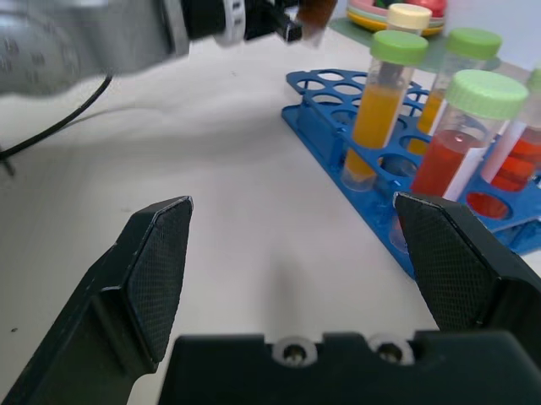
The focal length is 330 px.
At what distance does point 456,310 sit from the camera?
71 millimetres

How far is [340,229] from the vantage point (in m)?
0.238

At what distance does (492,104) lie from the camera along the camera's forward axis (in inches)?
5.81

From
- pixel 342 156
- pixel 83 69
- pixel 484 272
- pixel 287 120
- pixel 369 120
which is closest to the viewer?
pixel 484 272

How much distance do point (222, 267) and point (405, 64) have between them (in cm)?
16.8

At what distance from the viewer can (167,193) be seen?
248 millimetres

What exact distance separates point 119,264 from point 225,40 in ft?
0.665

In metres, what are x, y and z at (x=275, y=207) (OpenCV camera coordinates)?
(0.007, 0.004, 0.247)

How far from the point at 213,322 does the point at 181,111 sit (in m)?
0.236

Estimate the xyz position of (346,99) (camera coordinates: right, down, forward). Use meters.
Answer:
(0.071, -0.091, 0.297)

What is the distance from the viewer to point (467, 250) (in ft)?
0.224

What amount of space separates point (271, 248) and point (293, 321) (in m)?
0.052

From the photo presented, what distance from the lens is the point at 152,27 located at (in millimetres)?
185

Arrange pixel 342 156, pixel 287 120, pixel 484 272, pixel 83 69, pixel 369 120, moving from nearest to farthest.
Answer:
pixel 484 272 < pixel 83 69 < pixel 369 120 < pixel 342 156 < pixel 287 120

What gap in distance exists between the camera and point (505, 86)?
15.1 centimetres

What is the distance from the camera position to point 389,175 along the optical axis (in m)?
0.215

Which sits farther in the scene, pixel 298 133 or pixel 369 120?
pixel 298 133

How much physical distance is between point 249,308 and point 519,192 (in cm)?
18.8

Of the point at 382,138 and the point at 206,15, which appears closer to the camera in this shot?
the point at 206,15

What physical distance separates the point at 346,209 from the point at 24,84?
0.216 metres

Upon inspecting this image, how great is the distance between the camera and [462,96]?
6.05 inches

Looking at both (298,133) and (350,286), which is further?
(298,133)

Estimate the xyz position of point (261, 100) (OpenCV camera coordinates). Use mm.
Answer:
(-5, -114, 376)
